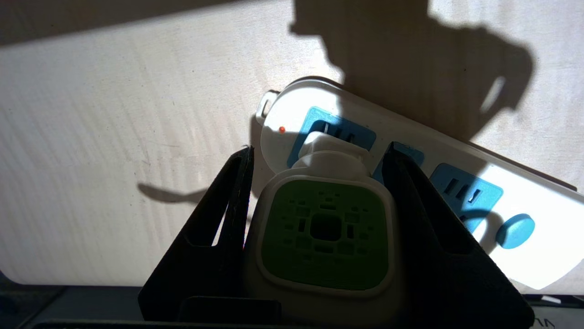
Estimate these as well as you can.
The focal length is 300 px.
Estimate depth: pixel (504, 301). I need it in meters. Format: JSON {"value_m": 0.062}
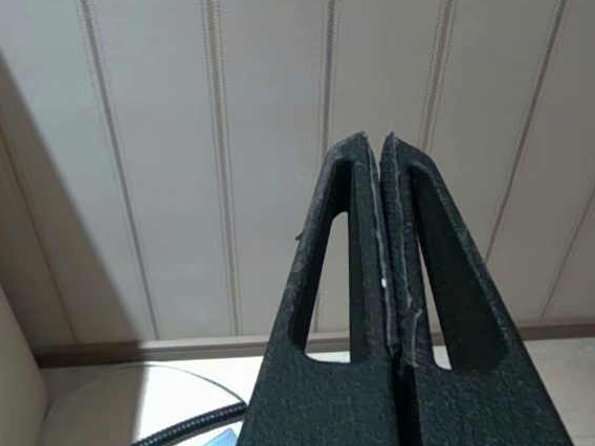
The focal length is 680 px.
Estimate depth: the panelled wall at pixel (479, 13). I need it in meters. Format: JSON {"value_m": 0.707}
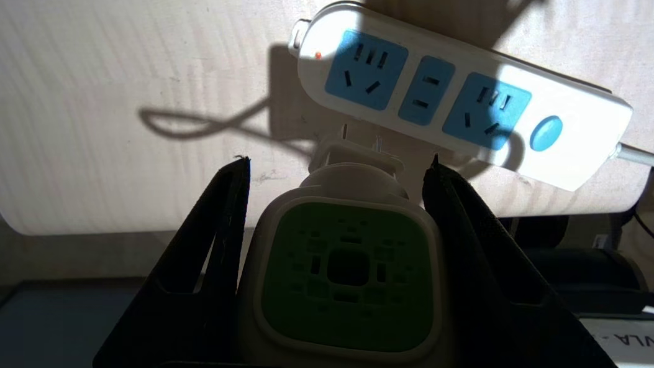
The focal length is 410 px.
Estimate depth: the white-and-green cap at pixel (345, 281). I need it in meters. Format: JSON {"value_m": 0.084}
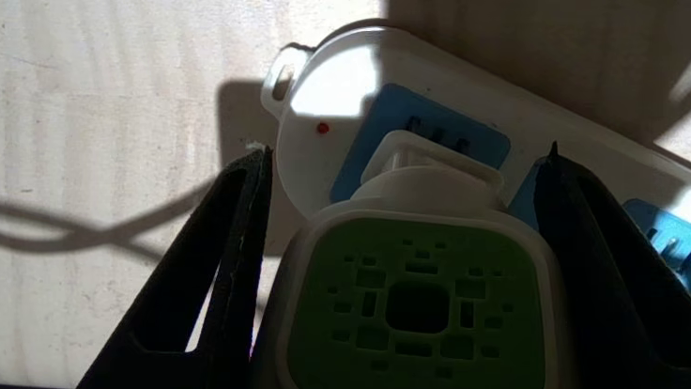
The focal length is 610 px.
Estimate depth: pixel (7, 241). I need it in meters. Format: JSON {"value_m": 0.205}
